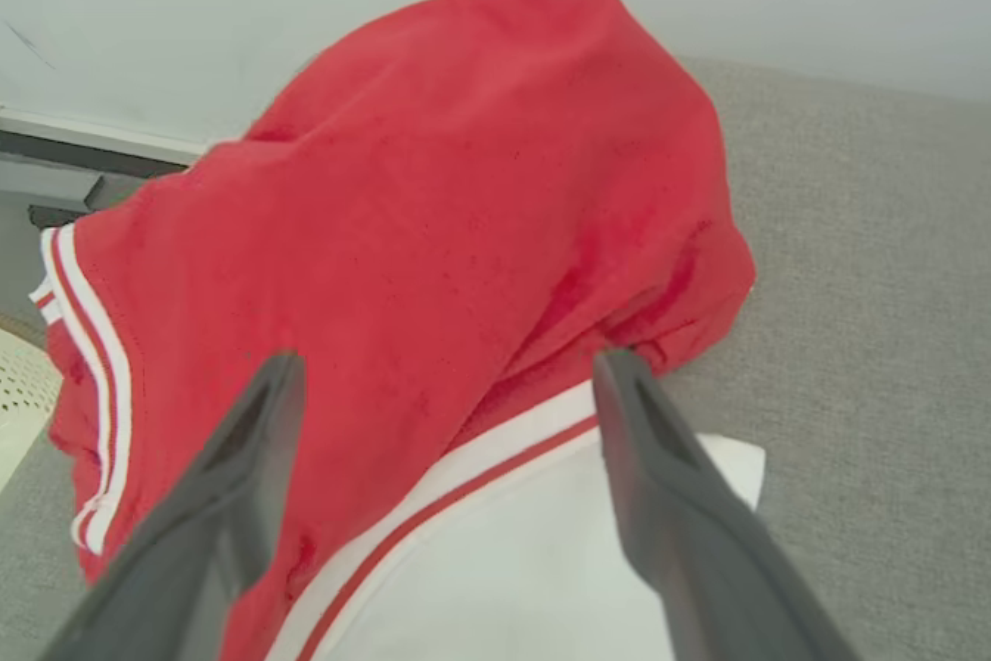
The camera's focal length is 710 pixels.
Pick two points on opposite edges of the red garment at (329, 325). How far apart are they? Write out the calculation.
Actual span ≈ 23.7 cm
Edges: (78, 515), (677, 64)
Apparent span = sqrt((677 - 78)^2 + (515 - 64)^2) = 750 px
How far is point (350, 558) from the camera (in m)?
0.197
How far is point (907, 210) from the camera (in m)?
0.296
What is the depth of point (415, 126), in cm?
20.4
